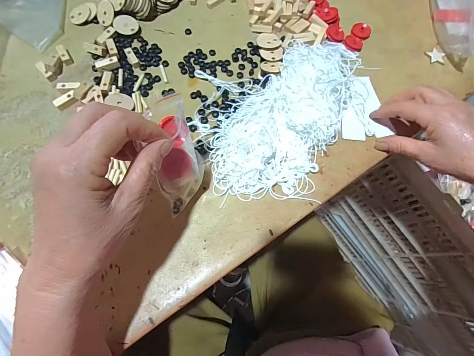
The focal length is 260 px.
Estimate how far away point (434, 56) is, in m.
0.384
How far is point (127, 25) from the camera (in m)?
0.377
